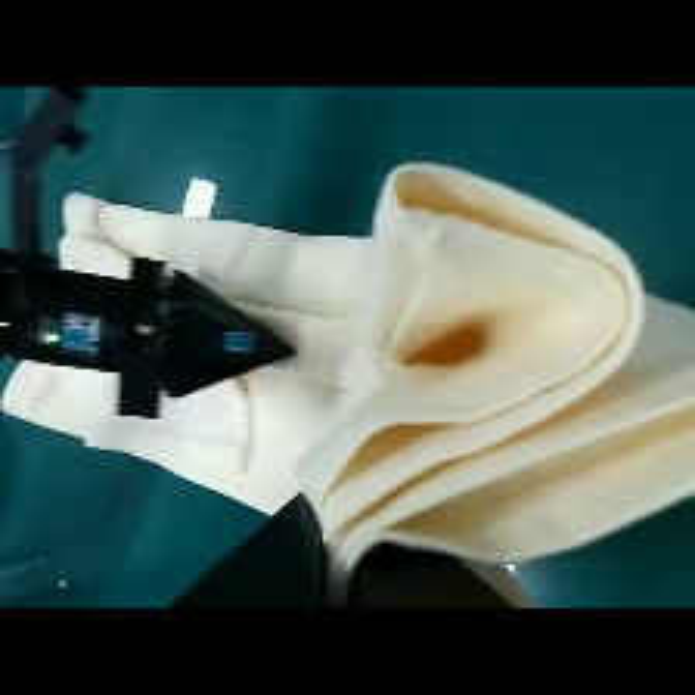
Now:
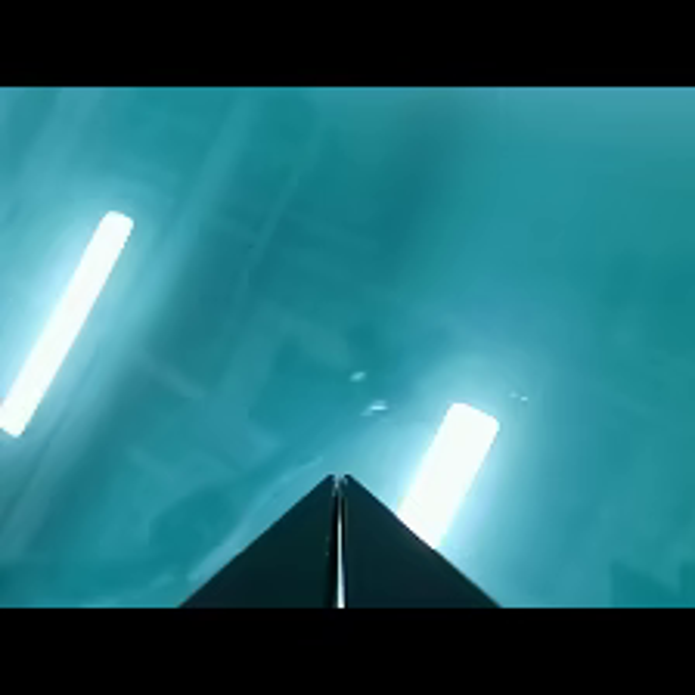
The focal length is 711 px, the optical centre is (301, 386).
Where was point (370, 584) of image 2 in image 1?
on the gripper
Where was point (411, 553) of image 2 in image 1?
on the gripper
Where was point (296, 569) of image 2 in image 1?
on the gripper
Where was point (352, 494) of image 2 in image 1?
on the gripper
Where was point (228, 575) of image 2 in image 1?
on the gripper
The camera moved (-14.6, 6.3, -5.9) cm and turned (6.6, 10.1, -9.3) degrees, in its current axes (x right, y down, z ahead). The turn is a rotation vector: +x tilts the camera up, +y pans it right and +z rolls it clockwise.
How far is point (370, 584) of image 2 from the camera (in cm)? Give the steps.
Match in image 1: it moves with the camera, so can't triangulate
Depth ≈ 11.2 cm
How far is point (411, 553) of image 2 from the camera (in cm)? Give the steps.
Match in image 1: it moves with the camera, so can't triangulate
Depth ≈ 12.2 cm
